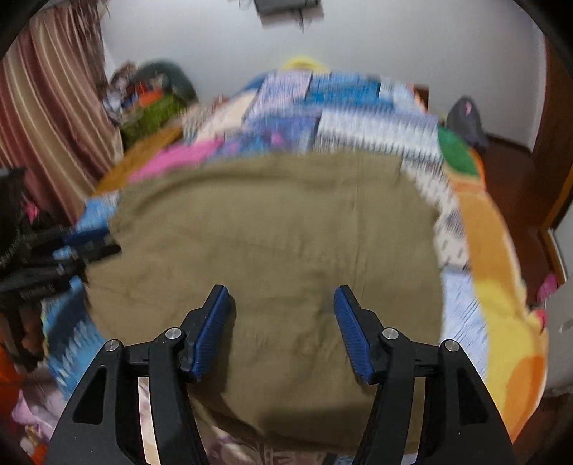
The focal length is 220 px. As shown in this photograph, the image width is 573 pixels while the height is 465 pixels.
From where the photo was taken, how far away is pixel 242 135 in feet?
1.252

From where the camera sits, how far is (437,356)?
5.9cm

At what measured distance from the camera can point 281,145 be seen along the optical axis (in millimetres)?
333

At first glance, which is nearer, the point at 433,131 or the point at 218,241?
the point at 218,241

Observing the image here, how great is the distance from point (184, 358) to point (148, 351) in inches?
0.60

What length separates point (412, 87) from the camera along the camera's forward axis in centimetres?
66.0

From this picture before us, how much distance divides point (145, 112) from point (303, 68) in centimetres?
116.4

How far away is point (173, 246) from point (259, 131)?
293mm

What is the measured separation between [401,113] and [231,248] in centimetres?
39.1

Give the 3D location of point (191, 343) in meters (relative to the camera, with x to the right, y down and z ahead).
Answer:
(-0.034, 0.040, 0.072)

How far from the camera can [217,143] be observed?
0.459 meters

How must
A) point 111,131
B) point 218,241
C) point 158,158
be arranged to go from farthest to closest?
point 111,131 → point 158,158 → point 218,241

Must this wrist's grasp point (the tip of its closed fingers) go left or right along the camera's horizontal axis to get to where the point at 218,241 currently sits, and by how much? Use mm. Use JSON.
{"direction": "left", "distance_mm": 47}

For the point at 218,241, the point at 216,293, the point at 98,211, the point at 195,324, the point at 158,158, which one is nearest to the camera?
the point at 195,324

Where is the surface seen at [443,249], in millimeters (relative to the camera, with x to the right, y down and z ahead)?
(181, 14, 195)

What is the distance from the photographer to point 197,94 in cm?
146.8

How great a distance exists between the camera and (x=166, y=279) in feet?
0.464

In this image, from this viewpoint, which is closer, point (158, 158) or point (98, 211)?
point (98, 211)

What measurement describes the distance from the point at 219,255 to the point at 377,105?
1.339 ft

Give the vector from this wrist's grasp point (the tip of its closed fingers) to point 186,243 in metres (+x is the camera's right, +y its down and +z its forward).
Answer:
(-0.073, -0.031, 0.030)

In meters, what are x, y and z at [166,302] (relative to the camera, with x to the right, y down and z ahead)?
(-0.077, 0.044, 0.131)

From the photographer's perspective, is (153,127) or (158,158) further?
(153,127)

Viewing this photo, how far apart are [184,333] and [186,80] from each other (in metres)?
1.898

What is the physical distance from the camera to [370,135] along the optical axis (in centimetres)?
32.6

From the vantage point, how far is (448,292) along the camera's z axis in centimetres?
15.5

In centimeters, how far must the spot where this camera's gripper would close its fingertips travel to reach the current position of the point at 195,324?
5.9

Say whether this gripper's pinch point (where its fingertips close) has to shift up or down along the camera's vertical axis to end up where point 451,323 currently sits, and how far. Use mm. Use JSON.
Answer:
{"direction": "down", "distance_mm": 36}
